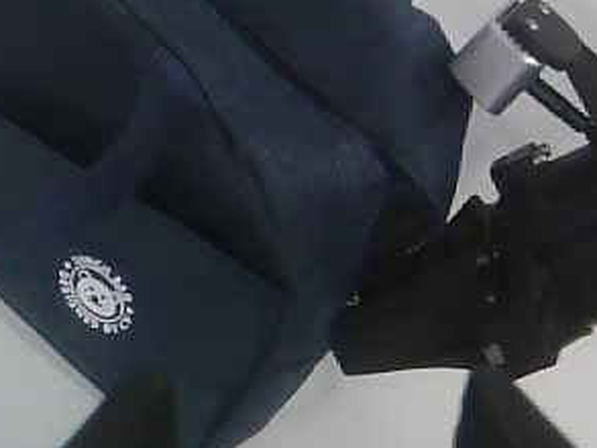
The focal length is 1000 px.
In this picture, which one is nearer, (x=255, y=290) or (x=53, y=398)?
(x=255, y=290)

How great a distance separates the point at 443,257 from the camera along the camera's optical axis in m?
0.327

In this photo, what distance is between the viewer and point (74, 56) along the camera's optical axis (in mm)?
304

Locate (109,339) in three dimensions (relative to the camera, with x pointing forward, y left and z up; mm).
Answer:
(367, 69, -42)

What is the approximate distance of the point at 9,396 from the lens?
0.428 m

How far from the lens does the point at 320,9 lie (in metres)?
0.307

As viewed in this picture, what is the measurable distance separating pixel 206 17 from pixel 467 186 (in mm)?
263

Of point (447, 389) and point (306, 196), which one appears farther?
point (447, 389)

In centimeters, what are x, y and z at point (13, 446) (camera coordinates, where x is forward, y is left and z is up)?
(41.8, 11.7, -9.1)

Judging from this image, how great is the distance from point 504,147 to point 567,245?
238 mm

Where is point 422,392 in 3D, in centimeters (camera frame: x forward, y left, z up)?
(46.9, -5.8, -7.8)

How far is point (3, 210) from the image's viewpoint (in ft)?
1.165

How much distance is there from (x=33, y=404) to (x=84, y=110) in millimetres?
166

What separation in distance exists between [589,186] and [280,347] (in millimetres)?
109

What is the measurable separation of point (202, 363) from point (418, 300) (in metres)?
0.077

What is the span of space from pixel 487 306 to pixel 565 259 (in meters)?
0.028

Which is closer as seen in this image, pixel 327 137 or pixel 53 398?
pixel 327 137

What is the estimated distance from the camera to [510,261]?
318 mm

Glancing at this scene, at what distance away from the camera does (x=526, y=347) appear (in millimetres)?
317

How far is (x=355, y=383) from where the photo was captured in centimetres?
46.5

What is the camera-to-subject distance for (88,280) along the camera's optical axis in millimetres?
353
